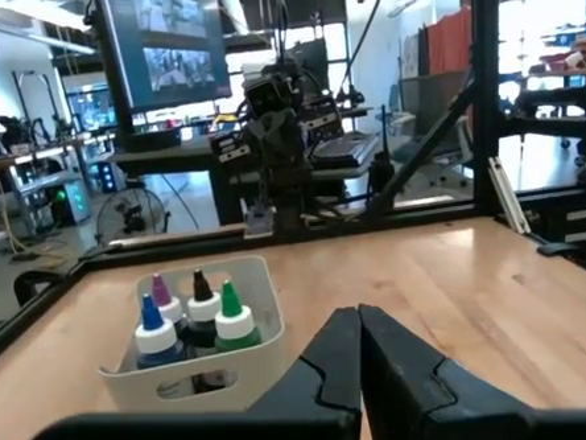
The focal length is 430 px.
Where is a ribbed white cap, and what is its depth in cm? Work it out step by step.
Location: (235, 328)
Opposite edges: (217, 328), (253, 319)
Apparent size = sqrt((253 - 217)**2 + (328 - 319)**2) = 37 px
True size ~ 2.6 cm
Distance = focal length * true size / apparent size = 430 * 2.6 / 37 = 30.2 cm
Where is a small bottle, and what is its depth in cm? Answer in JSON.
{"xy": [156, 338], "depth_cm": 30.2}
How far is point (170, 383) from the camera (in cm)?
29.2
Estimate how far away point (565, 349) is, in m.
0.39
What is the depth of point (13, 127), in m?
3.99
